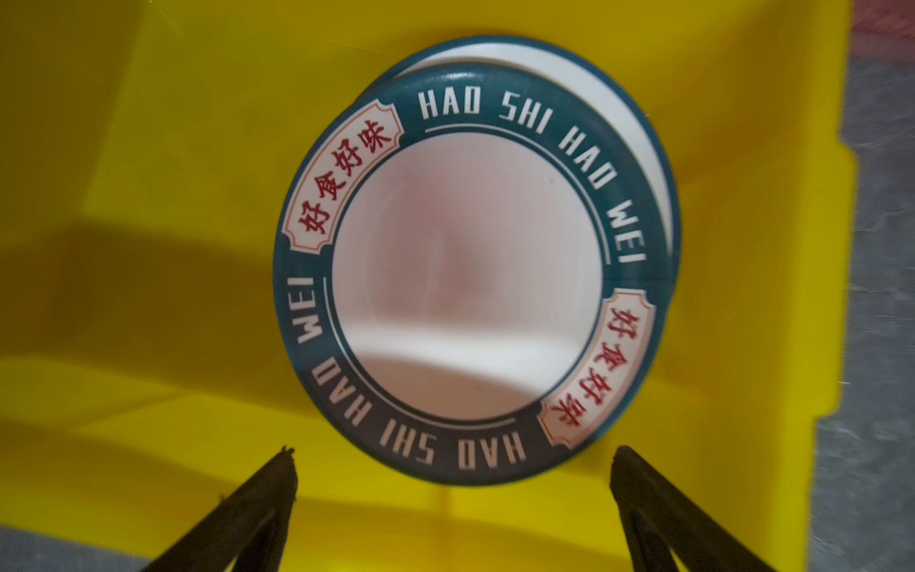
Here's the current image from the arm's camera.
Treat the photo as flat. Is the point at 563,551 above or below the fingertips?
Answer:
The point at 563,551 appears below the fingertips in the photo.
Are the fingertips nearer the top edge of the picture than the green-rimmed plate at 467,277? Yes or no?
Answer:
No.
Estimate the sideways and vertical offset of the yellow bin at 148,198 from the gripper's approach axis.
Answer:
It's 7.2 in to the left and 1.7 in up in the gripper's frame.
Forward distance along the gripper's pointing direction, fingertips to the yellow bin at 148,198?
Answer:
5.4 in forward.
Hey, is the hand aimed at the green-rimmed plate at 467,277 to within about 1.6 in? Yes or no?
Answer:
yes
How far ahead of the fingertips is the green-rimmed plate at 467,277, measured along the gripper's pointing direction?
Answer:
3.4 in or so.
